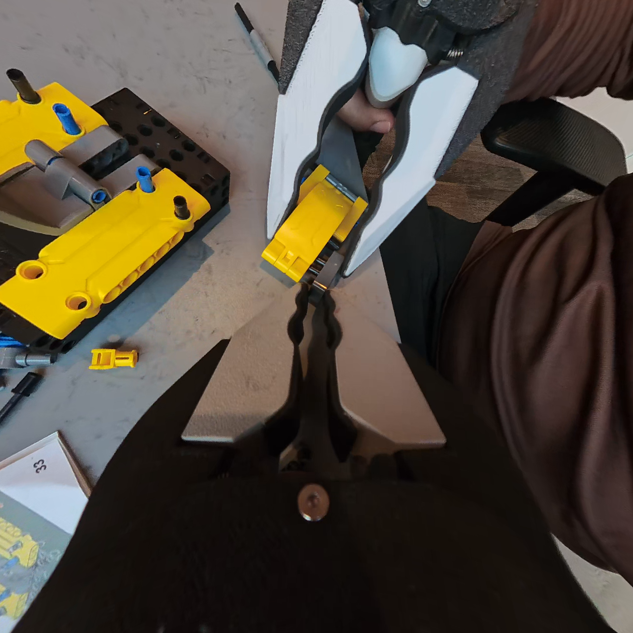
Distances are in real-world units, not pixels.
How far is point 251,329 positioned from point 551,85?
355 mm

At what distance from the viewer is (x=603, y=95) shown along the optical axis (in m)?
1.339

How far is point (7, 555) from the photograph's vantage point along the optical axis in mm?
91

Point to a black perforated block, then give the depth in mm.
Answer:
(164, 144), 119 mm

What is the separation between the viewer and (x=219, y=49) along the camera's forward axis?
17.0cm

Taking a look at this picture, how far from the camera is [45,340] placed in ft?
0.306

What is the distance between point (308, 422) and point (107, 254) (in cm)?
11.2

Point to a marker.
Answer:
(256, 41)

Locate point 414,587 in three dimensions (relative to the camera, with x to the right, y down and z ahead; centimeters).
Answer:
(1.5, 4.1, 4.0)

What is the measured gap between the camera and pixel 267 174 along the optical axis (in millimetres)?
162

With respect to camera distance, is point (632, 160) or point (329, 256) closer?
point (329, 256)

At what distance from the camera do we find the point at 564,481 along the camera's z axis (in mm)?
210

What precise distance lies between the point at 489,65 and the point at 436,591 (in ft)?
0.572

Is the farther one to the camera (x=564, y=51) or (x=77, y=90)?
(x=564, y=51)

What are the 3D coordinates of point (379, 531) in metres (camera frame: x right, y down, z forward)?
(0.011, 0.037, 0.046)

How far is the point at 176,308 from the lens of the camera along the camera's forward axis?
0.128 meters

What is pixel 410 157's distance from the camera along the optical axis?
0.408 feet

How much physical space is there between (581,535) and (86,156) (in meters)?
0.399

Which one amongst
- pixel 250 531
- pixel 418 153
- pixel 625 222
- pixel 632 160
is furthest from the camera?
pixel 632 160

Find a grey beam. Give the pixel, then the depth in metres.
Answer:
(331, 270), 0.149 metres

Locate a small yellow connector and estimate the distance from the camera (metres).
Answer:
[113,358], 0.110 metres
